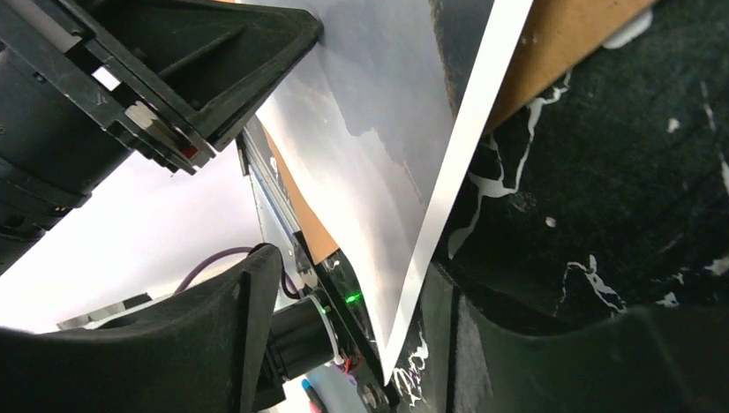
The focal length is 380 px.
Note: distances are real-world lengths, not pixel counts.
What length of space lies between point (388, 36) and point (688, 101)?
0.10 meters

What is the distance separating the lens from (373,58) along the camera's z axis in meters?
0.15

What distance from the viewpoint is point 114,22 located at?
6.18 inches

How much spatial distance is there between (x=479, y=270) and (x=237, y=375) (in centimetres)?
8.9

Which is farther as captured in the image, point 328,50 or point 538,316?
point 328,50

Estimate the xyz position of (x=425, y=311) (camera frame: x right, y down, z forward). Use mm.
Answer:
(20, 35, 127)

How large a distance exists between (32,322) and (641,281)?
29.78 inches

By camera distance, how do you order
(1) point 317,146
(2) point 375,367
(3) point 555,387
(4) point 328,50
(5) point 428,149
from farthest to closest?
(2) point 375,367 > (1) point 317,146 > (4) point 328,50 > (5) point 428,149 > (3) point 555,387

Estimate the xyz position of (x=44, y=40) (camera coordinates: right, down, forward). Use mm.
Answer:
(-112, -58, 133)

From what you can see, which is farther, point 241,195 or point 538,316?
point 241,195

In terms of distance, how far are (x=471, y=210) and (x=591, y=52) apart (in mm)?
65

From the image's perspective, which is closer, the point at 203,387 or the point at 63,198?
the point at 203,387

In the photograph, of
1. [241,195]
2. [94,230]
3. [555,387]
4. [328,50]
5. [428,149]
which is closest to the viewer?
[555,387]

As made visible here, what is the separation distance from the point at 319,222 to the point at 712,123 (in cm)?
25.2

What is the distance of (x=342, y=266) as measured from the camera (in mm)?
301

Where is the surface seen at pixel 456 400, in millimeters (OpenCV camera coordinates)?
(21, 45, 88)

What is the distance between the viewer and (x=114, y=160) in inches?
6.49

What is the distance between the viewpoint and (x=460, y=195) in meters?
0.14

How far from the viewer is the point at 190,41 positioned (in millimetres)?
164

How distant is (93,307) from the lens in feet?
2.00

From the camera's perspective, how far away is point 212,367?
0.265 ft

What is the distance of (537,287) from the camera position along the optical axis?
11.7 centimetres

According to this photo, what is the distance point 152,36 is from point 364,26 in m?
0.09
